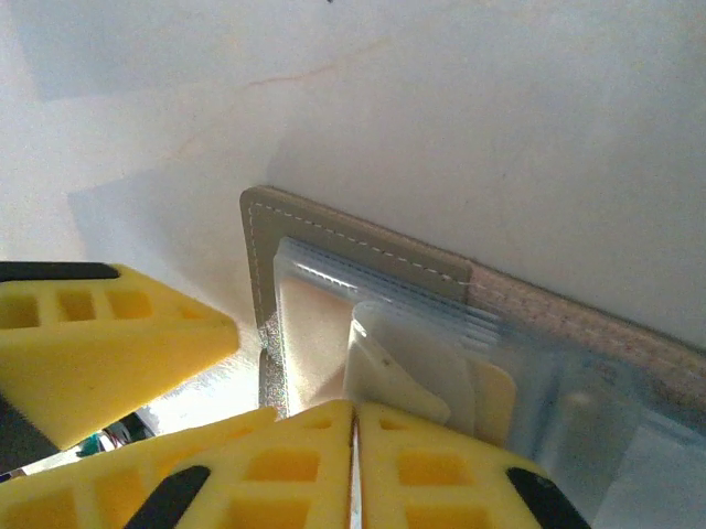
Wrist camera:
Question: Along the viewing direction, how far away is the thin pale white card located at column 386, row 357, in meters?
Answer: 0.085 m

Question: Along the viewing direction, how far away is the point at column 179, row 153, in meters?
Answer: 0.121 m

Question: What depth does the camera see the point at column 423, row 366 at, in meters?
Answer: 0.079 m

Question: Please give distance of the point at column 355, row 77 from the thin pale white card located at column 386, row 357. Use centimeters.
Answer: 5.2 cm

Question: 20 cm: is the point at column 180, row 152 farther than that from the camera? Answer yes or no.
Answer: no

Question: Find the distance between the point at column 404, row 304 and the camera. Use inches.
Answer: 3.2 in

